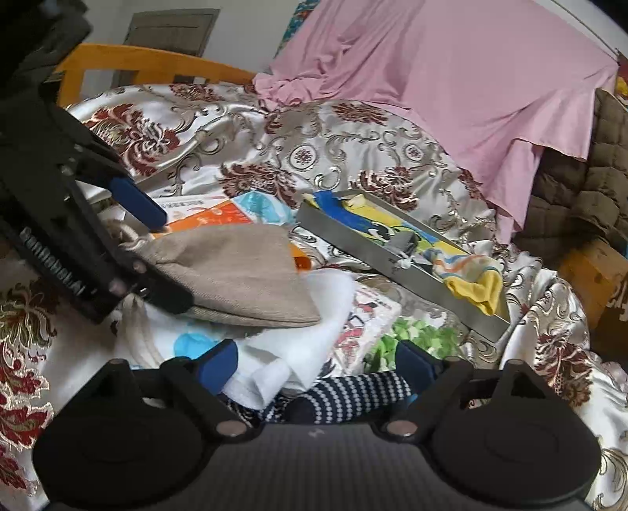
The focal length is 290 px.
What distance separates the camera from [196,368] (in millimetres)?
97

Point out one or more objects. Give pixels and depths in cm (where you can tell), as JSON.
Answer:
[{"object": "brown quilted jacket", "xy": [581, 197]}, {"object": "pink sheet", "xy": [451, 79], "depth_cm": 84.4}, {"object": "navy dotted sock", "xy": [349, 395], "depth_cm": 15.3}, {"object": "white cloth", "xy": [298, 350], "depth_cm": 16.3}]

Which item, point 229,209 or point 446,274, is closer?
point 229,209

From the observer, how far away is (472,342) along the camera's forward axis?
318mm

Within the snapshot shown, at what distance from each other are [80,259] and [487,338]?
42.1 centimetres

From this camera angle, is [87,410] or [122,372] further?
[122,372]

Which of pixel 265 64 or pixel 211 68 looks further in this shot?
pixel 265 64

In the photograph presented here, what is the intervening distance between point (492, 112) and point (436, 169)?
0.560 metres

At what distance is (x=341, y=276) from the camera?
0.206 m

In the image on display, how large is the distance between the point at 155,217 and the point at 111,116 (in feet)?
0.741

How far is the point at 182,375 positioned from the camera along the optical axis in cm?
7.8

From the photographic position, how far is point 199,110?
0.402 m

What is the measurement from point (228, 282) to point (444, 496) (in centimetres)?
16.8

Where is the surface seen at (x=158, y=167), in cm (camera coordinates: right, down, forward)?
(-19.2, -12.8, 29.8)

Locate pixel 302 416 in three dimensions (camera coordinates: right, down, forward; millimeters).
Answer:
(-9, 78, 146)

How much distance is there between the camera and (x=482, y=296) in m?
0.322

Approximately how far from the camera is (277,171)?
19.85 inches

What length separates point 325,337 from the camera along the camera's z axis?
17.2cm
